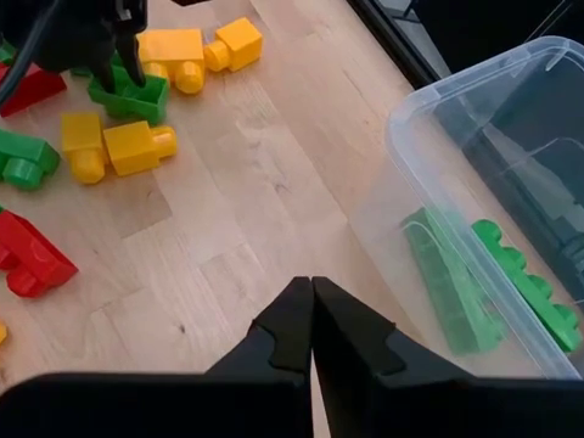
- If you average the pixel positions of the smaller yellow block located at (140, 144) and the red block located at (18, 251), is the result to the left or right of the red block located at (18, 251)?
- Right
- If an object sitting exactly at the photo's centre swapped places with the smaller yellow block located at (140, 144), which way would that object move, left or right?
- Left
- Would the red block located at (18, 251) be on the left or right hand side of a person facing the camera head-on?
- Right
